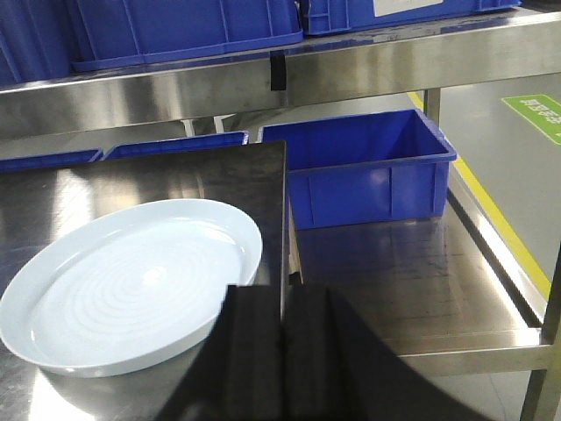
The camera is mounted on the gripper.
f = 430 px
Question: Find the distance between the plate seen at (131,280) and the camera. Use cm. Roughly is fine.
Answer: Approximately 35 centimetres

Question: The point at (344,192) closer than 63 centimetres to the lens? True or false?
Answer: False

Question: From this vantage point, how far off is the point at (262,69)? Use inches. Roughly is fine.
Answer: Approximately 20 inches

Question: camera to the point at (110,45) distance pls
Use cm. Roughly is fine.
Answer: Approximately 65 centimetres

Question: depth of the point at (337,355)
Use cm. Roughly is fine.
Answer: Approximately 9 centimetres

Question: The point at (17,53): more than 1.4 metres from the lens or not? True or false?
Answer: False

